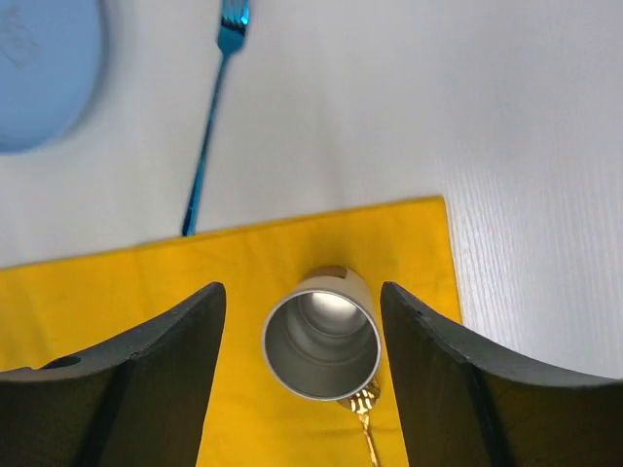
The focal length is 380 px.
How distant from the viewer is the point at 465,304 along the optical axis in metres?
0.305

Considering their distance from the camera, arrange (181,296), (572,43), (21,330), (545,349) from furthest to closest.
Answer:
(21,330) > (181,296) > (545,349) > (572,43)

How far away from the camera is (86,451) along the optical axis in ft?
0.199

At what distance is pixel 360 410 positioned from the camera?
0.328 m

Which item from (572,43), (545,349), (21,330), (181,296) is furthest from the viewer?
(21,330)

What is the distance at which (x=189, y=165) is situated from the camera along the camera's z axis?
1.066 ft

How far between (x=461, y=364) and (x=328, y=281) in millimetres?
190

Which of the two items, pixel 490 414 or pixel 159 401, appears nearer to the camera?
pixel 490 414

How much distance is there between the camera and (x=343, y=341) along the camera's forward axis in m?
0.306

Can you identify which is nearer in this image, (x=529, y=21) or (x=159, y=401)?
(x=159, y=401)

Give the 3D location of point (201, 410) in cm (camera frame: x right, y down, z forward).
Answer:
(-3.4, 5.4, 11.8)

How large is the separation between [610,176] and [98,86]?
413 mm

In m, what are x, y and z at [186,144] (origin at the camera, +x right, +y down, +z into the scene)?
(-0.106, -0.078, 0.322)

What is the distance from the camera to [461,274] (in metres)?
0.302

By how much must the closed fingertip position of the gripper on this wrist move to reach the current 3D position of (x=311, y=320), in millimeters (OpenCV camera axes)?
(4, 49, 166)

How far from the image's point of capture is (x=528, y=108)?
0.274 m

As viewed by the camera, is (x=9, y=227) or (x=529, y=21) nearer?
(x=529, y=21)

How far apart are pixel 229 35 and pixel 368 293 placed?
0.230 m

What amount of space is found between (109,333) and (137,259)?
0.084 metres

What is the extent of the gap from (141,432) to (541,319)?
31.0 cm

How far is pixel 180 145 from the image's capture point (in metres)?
0.323

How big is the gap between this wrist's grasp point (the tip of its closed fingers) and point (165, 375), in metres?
0.070

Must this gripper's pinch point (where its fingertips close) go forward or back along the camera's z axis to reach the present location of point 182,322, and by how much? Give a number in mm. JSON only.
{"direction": "back", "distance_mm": 49}

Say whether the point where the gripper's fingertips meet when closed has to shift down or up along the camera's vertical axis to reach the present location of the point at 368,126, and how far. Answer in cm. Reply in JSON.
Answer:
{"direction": "up", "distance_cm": 10.5}

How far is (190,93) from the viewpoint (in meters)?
0.314

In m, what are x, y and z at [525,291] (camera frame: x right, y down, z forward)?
(0.167, 0.043, 0.295)

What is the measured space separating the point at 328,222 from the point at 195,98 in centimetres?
15.1
